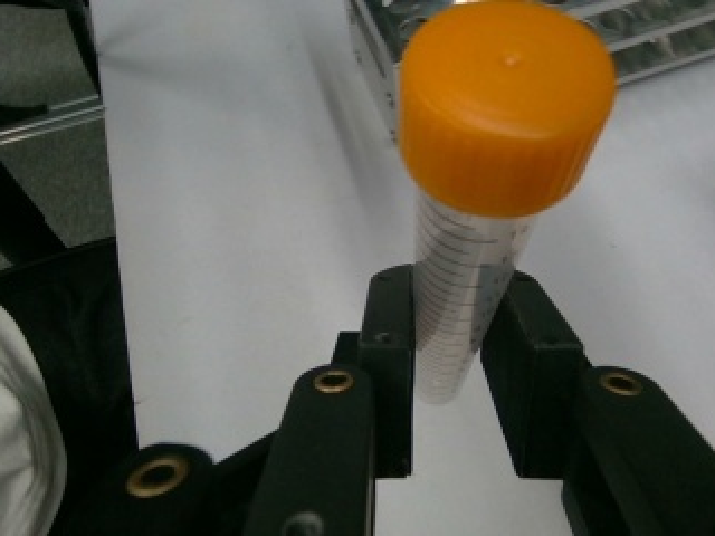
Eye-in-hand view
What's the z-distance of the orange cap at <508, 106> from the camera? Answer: I'd say 0.036 m.
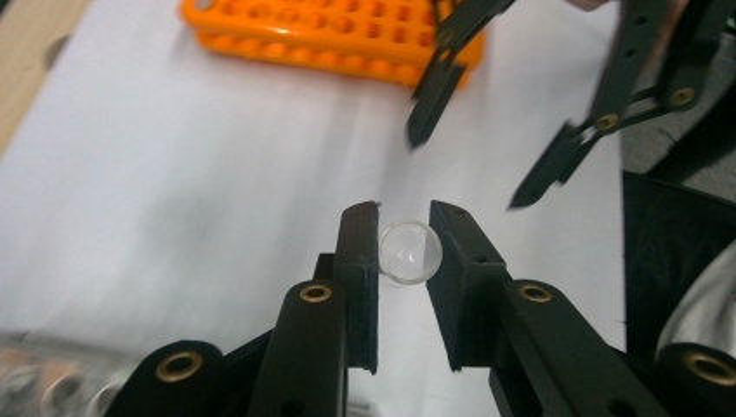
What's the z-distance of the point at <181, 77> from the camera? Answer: I'd say 0.330 m.
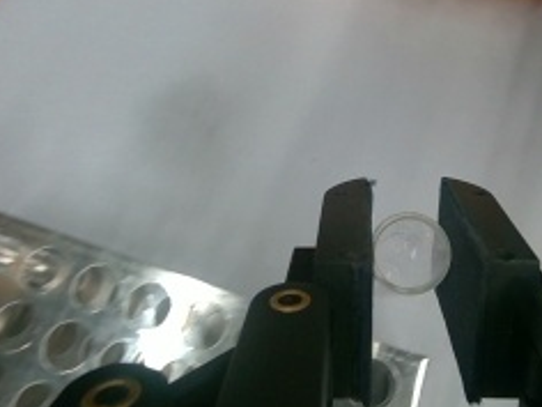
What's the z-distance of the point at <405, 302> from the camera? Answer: I'd say 0.264 m.
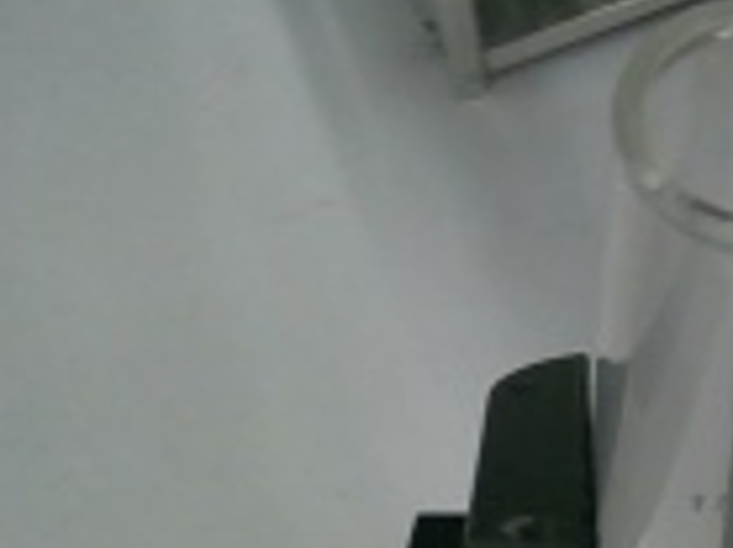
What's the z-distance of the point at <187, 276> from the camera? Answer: I'd say 0.255 m.
